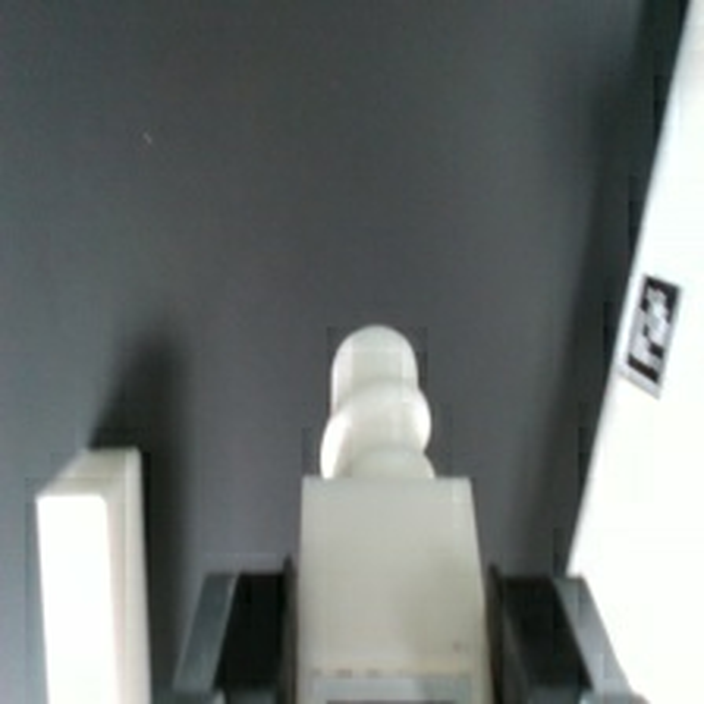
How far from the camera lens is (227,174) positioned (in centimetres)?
18.1

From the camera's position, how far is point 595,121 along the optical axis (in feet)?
0.61

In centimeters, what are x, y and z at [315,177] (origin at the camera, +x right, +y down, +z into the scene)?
(-1.5, -3.5, 18.2)

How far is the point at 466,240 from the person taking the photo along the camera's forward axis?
18.7 centimetres

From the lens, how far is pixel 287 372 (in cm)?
18.9

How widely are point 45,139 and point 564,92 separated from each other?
187mm

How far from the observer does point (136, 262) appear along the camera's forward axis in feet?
0.60

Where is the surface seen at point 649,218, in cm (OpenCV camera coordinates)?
(10.8, -2.7, 18.5)

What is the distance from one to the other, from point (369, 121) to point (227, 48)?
5.2 cm

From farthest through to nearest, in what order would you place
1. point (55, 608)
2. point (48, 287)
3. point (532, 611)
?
point (48, 287) → point (55, 608) → point (532, 611)

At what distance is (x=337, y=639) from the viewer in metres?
0.08

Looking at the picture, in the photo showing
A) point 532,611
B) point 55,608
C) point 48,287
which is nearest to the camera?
point 532,611

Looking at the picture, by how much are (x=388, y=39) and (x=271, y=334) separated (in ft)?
0.24

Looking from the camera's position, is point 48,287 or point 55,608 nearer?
point 55,608

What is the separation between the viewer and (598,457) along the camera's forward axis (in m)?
0.19

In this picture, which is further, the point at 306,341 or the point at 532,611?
the point at 306,341

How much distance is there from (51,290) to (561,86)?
0.19 meters

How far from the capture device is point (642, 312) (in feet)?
0.59

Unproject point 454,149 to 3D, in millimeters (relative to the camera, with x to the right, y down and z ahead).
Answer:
(36, -41, 184)

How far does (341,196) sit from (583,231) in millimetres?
92

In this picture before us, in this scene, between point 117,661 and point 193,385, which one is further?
point 193,385

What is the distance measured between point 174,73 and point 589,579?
0.18 m

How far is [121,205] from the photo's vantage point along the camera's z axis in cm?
18.0
